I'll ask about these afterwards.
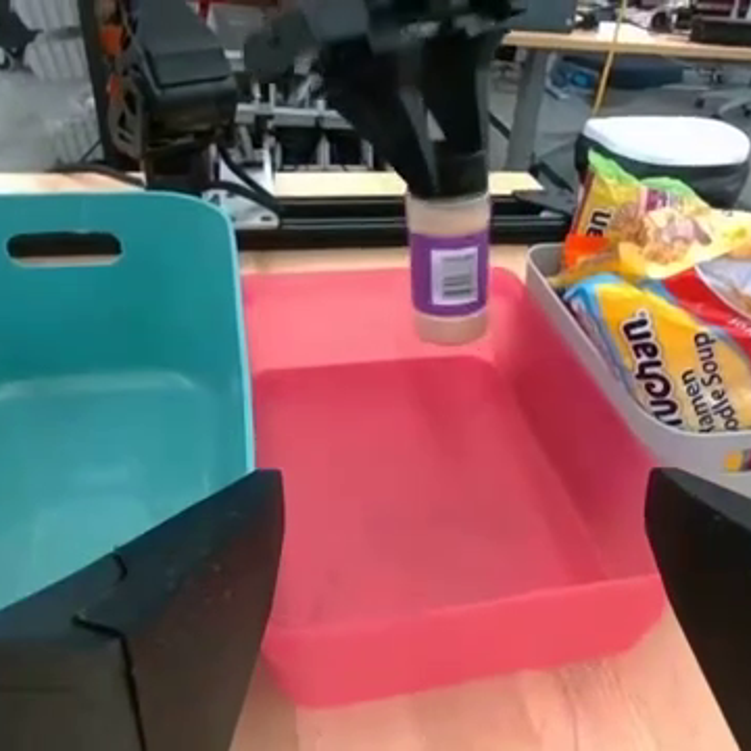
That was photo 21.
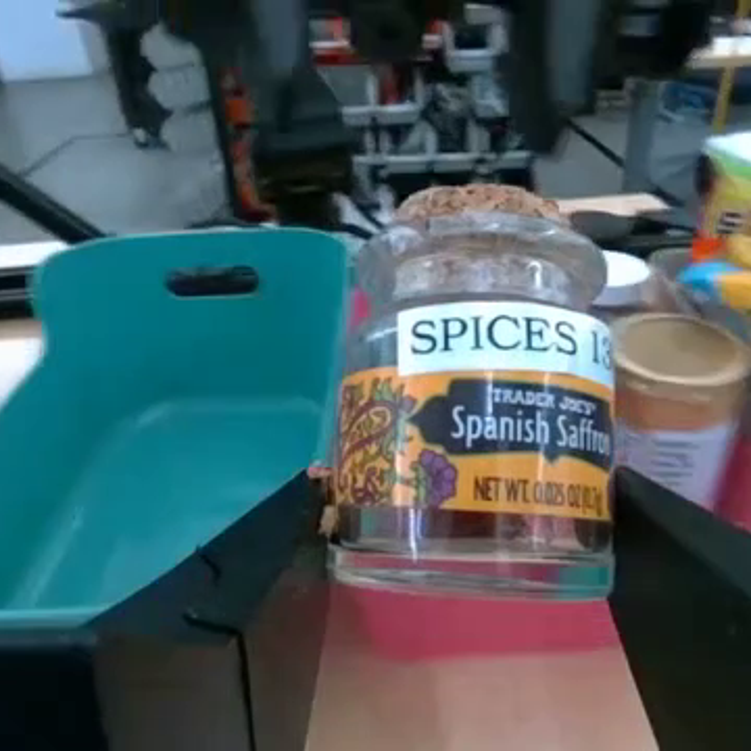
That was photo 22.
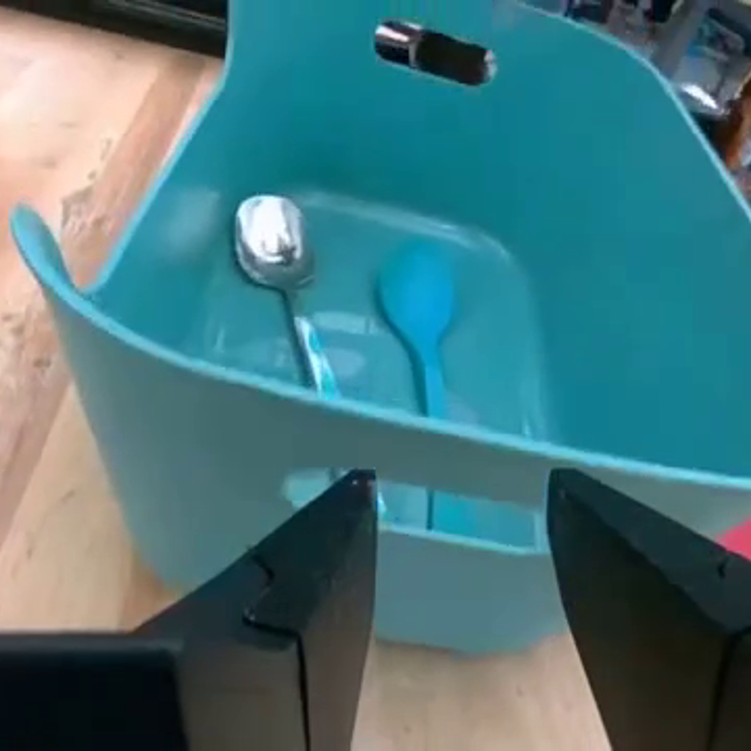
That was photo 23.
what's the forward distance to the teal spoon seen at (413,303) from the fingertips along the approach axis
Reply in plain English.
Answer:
9 inches or so.
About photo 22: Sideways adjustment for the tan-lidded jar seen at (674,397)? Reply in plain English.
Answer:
About 4 inches to the right, I think.
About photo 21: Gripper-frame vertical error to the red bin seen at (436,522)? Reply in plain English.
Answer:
Around 6 inches down, I think.
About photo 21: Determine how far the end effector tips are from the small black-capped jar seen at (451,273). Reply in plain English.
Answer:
It's 11 inches.
